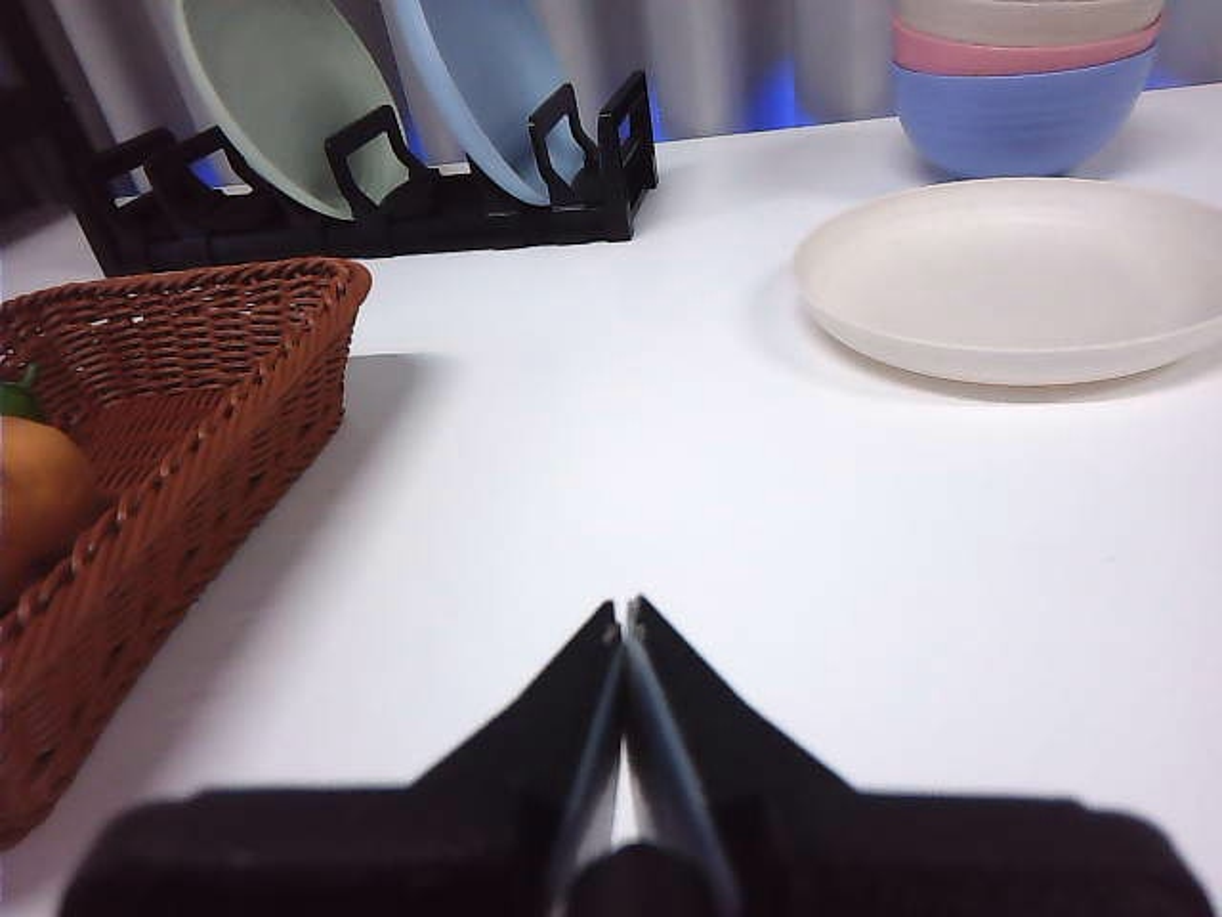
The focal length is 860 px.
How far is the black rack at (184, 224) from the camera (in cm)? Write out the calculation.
Physical size ≈ 42.5 cm
Edges: (82, 221), (653, 153)
Apparent size = √((653 - 82)² + (221 - 153)²) = 575 px
Depth = focal length × physical size / apparent size = 860 × 42.5 / 575 = 63.6 cm
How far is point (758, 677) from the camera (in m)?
0.25
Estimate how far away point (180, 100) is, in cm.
81.8
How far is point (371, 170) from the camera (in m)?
0.65
